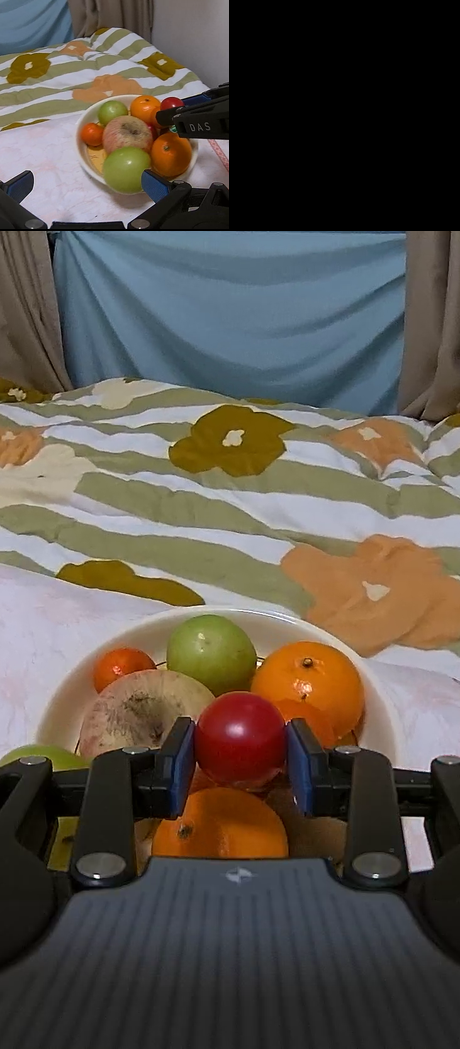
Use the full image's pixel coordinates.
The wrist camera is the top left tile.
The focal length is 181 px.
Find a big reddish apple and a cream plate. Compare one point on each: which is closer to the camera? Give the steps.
Big reddish apple: pixel (126, 133), depth ≈ 23.1 cm
Cream plate: pixel (82, 154), depth ≈ 26.3 cm
Compare the depths: 23.1 < 26.3
Closer to the camera: big reddish apple
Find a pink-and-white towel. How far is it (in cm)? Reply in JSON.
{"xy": [32, 154], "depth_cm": 30.8}
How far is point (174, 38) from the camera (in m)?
1.039
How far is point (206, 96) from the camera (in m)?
0.168
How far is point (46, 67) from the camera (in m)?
0.833
